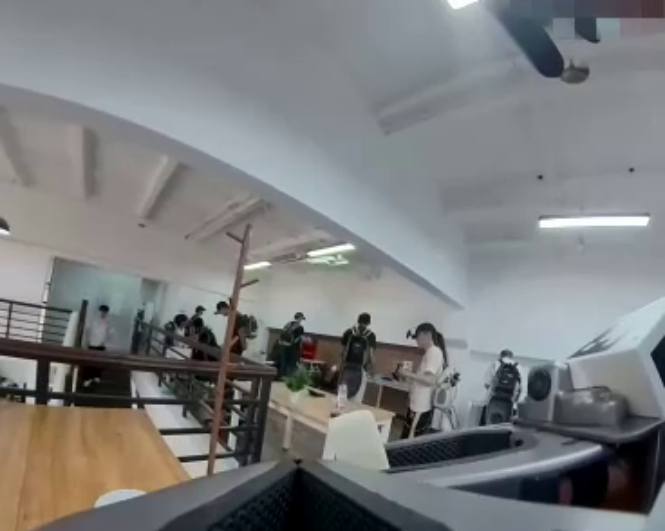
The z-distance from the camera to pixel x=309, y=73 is 209 cm.
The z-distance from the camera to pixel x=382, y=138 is 268 cm.
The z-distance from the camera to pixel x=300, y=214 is 197 cm.
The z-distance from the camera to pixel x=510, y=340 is 350 cm.
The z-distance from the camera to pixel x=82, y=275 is 464 cm.
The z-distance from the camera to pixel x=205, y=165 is 147 cm.
